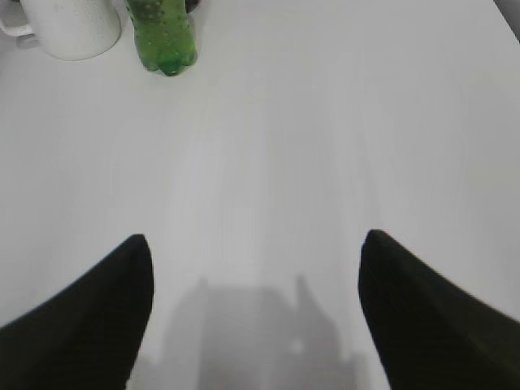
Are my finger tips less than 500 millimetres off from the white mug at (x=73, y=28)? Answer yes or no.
yes

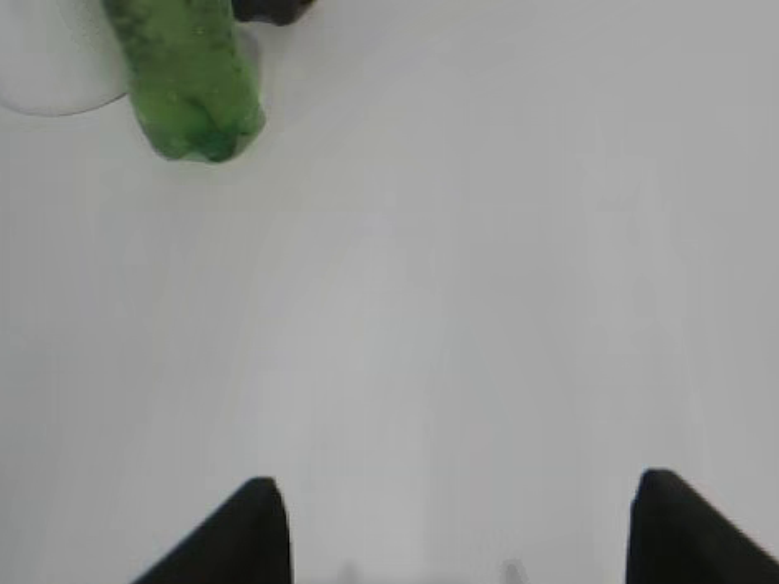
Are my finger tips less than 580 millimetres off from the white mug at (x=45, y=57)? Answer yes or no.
yes

